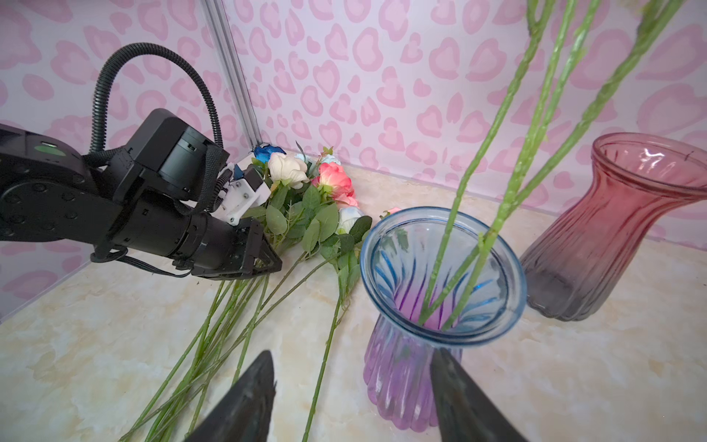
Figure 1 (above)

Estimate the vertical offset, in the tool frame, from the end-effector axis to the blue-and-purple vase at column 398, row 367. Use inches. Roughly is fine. down by 4
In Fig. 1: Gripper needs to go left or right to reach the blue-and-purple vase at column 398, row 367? right
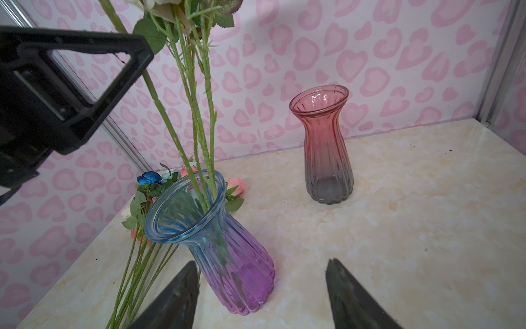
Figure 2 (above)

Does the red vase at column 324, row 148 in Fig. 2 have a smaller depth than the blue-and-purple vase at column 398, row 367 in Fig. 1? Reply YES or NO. NO
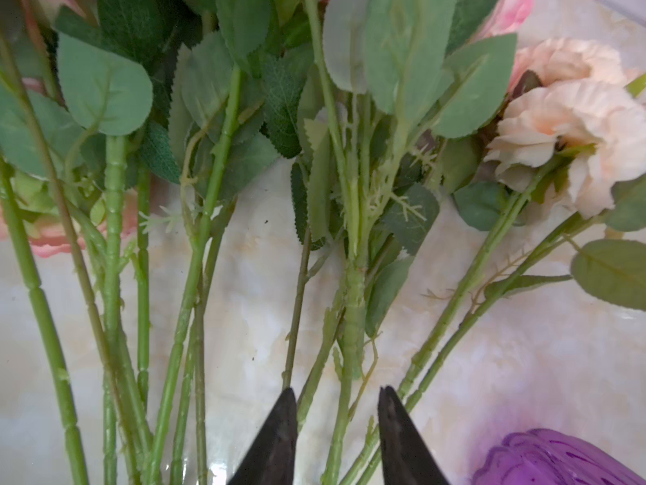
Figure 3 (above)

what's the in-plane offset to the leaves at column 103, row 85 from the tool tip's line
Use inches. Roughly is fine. left by 4, up by 4
